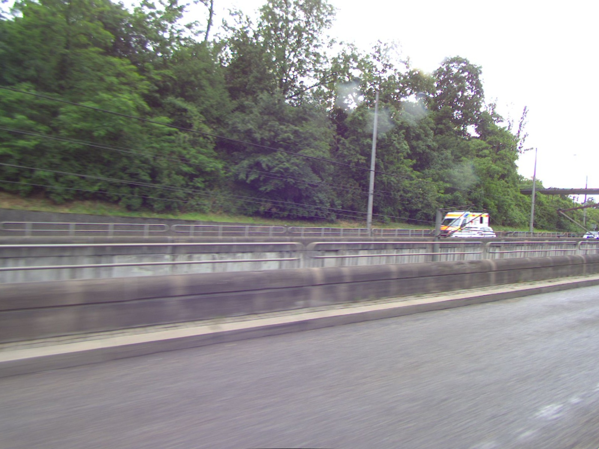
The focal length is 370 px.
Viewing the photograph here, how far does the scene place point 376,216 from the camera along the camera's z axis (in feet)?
113

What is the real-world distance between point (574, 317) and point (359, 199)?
25769 millimetres

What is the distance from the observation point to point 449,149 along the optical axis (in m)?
47.9

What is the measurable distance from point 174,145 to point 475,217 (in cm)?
2668

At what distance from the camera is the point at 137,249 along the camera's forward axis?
42.5 ft

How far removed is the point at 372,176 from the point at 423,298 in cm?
2631

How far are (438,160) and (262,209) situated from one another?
77.4 feet

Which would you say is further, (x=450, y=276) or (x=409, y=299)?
(x=450, y=276)

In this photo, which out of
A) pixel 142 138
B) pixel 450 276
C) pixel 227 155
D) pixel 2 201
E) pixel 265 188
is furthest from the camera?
pixel 227 155

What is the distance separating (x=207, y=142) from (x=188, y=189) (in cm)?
380

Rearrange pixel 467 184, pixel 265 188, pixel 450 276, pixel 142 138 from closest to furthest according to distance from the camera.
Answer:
pixel 450 276
pixel 142 138
pixel 265 188
pixel 467 184

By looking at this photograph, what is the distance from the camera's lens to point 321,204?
95.9ft

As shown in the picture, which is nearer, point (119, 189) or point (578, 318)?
point (578, 318)

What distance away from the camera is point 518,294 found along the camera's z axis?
836 cm

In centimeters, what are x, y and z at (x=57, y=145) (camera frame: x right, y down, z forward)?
(-1307, -409, 1965)

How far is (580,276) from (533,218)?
53.3m

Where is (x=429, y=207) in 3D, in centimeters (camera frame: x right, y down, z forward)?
(1301, -169, 3724)

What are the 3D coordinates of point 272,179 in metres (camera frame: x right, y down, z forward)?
(-1.89, -2.98, 25.60)

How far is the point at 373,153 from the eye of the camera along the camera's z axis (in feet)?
104

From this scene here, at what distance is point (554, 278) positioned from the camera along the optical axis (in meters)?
10.2

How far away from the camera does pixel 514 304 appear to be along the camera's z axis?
740 cm

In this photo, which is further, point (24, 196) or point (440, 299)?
point (24, 196)

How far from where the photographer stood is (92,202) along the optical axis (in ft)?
68.5
